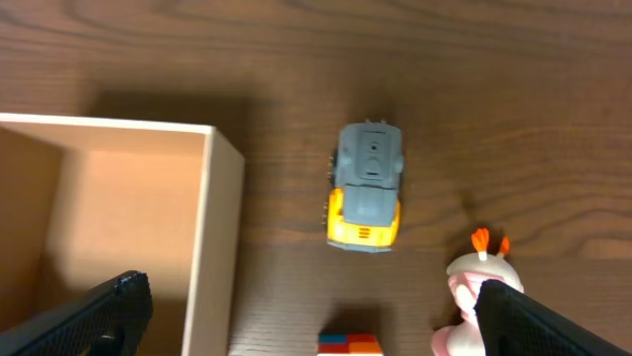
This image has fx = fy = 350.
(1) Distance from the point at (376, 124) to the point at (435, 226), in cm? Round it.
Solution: I'd say 12 cm.
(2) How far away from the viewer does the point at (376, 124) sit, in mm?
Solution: 271 mm from the camera.
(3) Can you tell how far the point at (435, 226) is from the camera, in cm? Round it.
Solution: 32 cm from the camera.
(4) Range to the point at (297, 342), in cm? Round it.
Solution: Close to 31 cm.
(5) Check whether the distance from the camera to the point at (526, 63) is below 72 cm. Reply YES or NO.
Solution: YES
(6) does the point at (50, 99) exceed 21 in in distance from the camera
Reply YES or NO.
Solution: NO
